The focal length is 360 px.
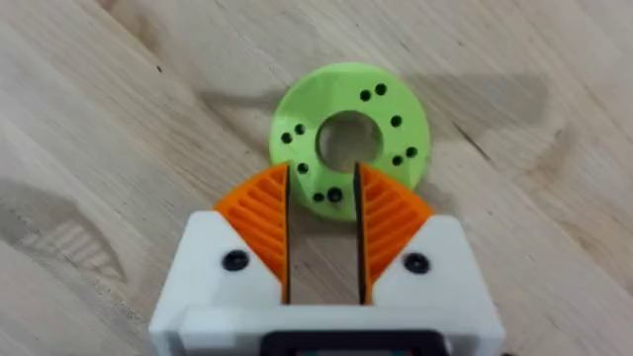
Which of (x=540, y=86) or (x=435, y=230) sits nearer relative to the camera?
(x=435, y=230)

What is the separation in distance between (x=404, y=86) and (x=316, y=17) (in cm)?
6.8

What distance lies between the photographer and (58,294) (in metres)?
0.236

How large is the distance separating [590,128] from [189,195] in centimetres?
24.8

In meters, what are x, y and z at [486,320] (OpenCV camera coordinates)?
(0.050, 0.045, 0.110)

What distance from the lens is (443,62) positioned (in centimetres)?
21.5

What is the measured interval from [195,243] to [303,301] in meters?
0.111

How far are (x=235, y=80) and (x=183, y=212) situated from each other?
0.290 ft

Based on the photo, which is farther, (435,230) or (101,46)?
(101,46)

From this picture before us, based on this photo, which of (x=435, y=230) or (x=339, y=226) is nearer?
(x=435, y=230)

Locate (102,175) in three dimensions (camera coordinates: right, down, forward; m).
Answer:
(-0.137, 0.002, 0.227)

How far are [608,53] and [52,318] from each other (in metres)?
0.383

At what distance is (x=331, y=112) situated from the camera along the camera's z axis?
0.200 m

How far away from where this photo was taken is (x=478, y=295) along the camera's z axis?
119 mm

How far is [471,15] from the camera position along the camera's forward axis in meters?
0.212

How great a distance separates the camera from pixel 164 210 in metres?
0.228

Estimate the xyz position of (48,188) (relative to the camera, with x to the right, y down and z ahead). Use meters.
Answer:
(-0.172, 0.010, 0.229)

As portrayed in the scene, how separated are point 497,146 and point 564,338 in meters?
0.130

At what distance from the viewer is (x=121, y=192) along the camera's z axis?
22.8cm

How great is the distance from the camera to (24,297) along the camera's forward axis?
0.775 ft

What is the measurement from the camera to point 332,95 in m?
0.199
